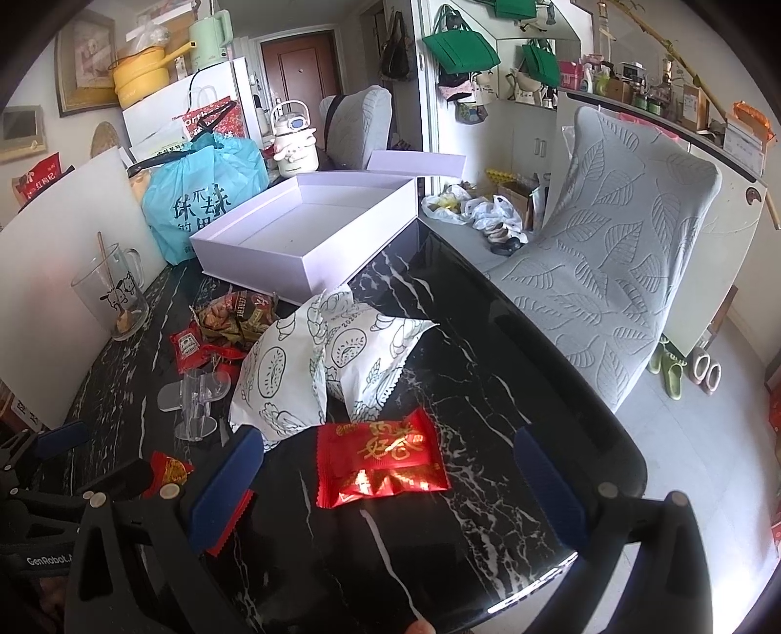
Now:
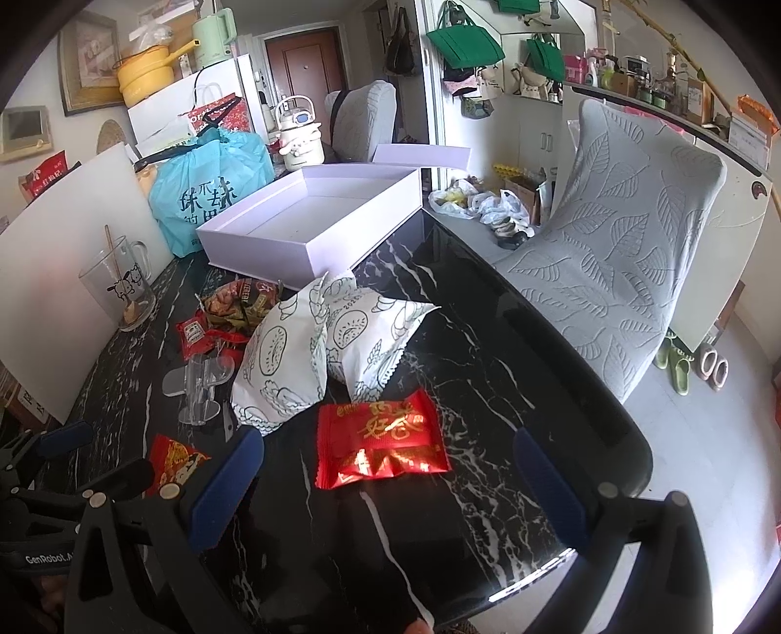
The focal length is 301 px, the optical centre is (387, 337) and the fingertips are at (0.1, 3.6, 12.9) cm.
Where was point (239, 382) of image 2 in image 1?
[238, 403]
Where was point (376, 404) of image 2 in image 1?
[376, 424]
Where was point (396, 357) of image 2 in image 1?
[394, 376]
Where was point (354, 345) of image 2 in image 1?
[353, 364]
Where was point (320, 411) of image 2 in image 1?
[319, 430]
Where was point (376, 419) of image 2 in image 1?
[376, 440]
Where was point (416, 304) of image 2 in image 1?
[414, 321]
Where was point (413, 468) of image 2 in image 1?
[413, 487]
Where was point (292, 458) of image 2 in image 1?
[292, 476]
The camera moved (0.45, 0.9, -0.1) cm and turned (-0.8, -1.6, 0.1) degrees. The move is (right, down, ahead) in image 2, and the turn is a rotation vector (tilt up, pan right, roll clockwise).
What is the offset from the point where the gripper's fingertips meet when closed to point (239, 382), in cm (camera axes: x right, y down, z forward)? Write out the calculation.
Match in image 1: (238, 403)
Lens distortion: too large to triangulate
Estimated depth ≈ 16.0 cm
Right of the camera ≈ -8.6 cm
Down from the camera ≈ 2.6 cm
From the fingertips = (right, down, depth) - fingertips = (-8.6, 2.6, 16.0) - (0.1, 3.6, 12.9) = (-8.7, -1.0, 3.1) cm
Between the fingers? no
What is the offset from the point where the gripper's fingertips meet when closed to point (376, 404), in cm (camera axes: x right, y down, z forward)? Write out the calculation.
Match in image 1: (376, 424)
Lens distortion: too large to triangulate
Estimated depth ≈ 16.6 cm
Right of the camera = (x - centre x) × depth / focal length = (376 - 387) × 16.6 / 301 = -0.6 cm
Down from the camera = (y - centre y) × depth / focal length = (404 - 337) × 16.6 / 301 = 3.7 cm
From the fingertips = (right, down, depth) - fingertips = (-0.6, 3.7, 16.6) - (0.1, 3.6, 12.9) = (-0.7, 0.1, 3.7) cm
Between the fingers? no
